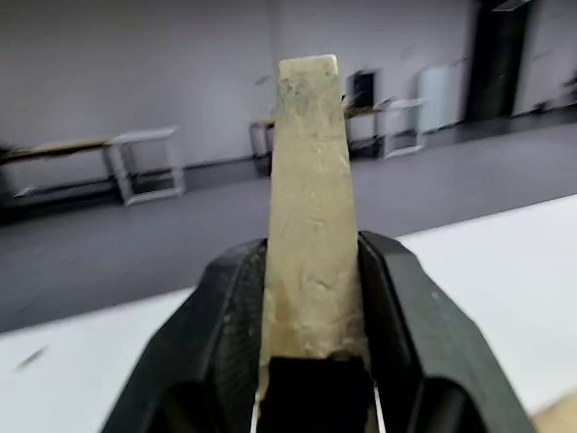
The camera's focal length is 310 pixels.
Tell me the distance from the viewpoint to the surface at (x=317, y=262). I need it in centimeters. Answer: 8.3 cm
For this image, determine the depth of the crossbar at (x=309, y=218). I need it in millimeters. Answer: 92 mm
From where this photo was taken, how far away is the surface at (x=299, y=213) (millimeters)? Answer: 93 mm
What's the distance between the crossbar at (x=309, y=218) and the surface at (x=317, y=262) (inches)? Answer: 0.6 in
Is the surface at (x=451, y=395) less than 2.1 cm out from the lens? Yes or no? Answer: No
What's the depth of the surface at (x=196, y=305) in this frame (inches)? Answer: 2.5 in
